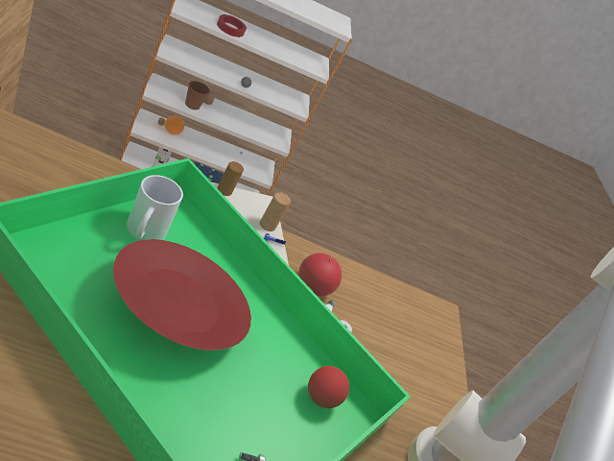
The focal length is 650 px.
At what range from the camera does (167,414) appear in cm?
92.3

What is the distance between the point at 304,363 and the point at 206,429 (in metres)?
0.229

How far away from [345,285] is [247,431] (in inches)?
16.66

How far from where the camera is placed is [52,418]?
0.849 meters

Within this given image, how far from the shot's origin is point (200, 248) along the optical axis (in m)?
1.191

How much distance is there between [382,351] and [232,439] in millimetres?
376

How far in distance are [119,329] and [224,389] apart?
186mm

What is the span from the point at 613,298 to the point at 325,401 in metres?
0.448

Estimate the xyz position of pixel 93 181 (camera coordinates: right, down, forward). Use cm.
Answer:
(-35.9, -8.1, 108.4)

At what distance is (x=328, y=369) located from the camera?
3.394 ft

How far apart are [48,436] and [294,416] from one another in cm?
36.6

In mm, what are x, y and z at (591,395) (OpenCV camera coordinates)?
(299, 173, 687)

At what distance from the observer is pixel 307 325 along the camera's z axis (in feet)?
3.780

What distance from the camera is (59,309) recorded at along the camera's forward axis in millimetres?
884

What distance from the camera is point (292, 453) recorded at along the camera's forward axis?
0.968 meters

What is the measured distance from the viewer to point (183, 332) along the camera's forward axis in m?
0.986

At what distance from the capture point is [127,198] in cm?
118.4

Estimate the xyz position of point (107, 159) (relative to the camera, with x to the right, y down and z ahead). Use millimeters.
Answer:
(-388, -137, 1255)
